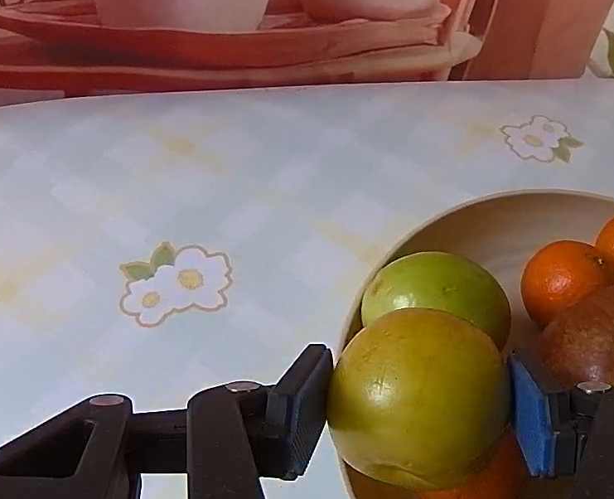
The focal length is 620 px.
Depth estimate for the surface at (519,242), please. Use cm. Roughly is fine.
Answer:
Its depth is about 24cm.
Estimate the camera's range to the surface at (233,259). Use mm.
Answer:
Roughly 250mm from the viewpoint.
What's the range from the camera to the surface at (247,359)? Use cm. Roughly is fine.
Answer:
I'd say 22cm.
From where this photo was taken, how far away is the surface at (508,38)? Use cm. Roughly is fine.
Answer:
It's roughly 44cm from the lens.
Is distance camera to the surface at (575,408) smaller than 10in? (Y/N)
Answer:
Y.
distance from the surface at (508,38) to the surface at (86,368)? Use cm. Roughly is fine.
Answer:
Around 38cm, point to point.
